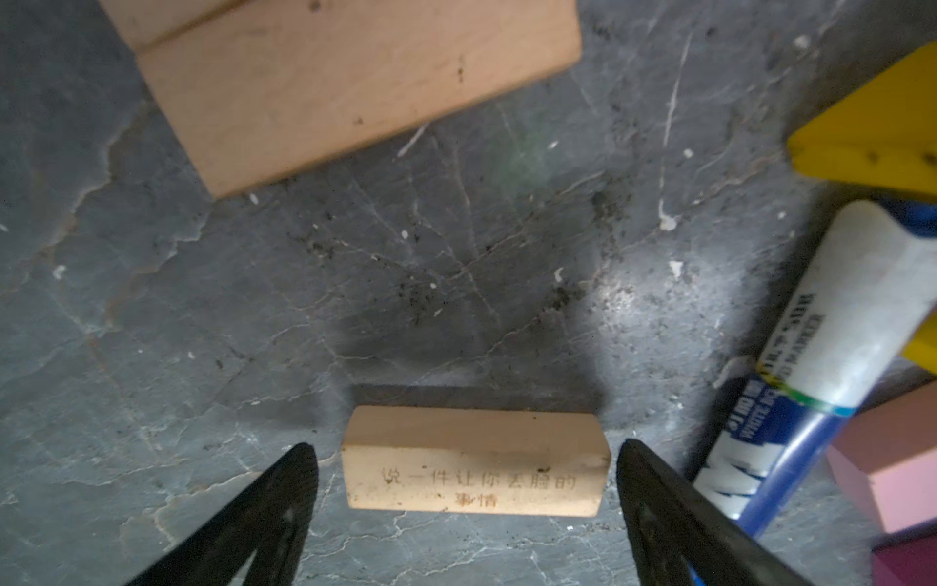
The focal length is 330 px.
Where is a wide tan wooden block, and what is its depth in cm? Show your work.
Location: (460, 460)
Edge pixels: (342, 456), (609, 466)
Size in pixels = sqrt((609 - 342)^2 + (466 - 456)^2) = 267 px
Real size ≈ 7.5 cm
Distance = focal length * real size / size in pixels = 330 * 7.5 / 267 = 9.3 cm
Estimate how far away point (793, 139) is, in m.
0.072
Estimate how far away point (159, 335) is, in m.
0.095
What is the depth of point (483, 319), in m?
0.091
